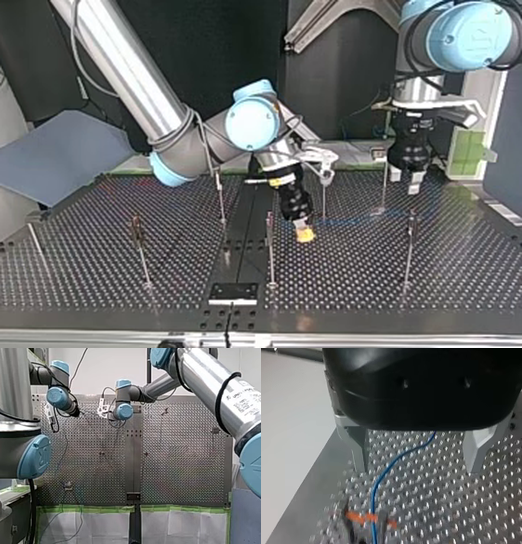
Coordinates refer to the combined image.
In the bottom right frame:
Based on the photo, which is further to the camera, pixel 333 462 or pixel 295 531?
pixel 333 462

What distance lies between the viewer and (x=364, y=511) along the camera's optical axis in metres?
0.363

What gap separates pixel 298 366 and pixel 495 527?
51.7 centimetres

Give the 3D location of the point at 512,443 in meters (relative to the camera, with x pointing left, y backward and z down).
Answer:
(-0.197, -0.459, -0.005)

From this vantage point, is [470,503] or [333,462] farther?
[333,462]

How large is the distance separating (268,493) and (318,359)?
0.385m

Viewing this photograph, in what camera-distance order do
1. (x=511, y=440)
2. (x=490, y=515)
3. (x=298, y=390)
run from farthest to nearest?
(x=298, y=390), (x=511, y=440), (x=490, y=515)

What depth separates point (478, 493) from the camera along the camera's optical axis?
0.389 m

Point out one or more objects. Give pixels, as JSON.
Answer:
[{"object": "blue cable", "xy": [382, 473]}, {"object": "orange-tabbed clip", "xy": [370, 517]}]

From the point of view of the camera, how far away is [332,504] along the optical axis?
369mm

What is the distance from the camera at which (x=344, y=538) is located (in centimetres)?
33.7

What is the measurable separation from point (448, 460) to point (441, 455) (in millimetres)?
14

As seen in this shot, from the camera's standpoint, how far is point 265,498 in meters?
0.394

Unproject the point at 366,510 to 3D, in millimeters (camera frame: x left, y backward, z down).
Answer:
(32, -364, 83)

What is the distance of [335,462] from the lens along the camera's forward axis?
0.418 metres

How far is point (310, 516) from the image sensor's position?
35.8 cm

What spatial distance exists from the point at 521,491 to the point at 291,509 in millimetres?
313

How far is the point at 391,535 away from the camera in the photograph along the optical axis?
344mm
